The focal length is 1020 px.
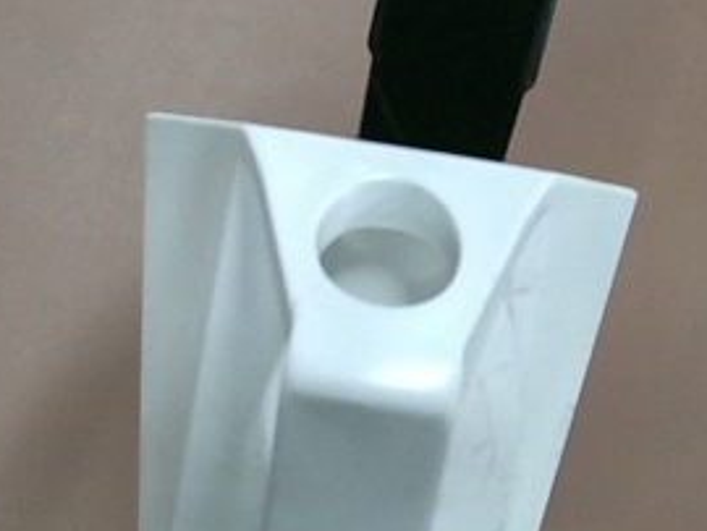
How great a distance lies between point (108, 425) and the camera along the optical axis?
1.848ft

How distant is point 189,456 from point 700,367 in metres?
0.53

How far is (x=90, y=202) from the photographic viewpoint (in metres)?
0.59

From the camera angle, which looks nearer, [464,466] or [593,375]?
[464,466]

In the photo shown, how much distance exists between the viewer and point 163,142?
235 mm

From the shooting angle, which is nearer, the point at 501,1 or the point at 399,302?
the point at 399,302

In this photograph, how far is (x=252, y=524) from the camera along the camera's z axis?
21.4 cm

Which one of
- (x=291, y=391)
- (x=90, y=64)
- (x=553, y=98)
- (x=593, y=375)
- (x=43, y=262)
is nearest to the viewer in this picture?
(x=291, y=391)

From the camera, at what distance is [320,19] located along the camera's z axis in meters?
0.67

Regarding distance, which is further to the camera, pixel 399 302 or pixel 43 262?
pixel 43 262

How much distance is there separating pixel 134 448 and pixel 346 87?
0.26 metres

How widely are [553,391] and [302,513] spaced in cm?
6.3

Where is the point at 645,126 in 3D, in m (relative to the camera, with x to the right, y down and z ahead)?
(0.210, -0.099, 0.719)

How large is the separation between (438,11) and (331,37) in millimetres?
410

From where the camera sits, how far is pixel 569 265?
21.9 cm

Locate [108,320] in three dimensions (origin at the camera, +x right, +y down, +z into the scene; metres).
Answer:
(-0.138, 0.031, 0.578)

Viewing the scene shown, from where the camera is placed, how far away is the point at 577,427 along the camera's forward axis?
0.64 m

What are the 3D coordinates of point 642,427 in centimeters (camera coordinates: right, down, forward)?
(18.9, 10.6, 65.6)

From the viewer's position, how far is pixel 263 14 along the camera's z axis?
2.152 feet

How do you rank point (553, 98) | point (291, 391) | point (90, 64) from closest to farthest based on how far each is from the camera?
point (291, 391) < point (90, 64) < point (553, 98)

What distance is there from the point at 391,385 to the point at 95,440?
405 millimetres

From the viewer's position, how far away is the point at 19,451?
0.55 metres

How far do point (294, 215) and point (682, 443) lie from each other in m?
0.53
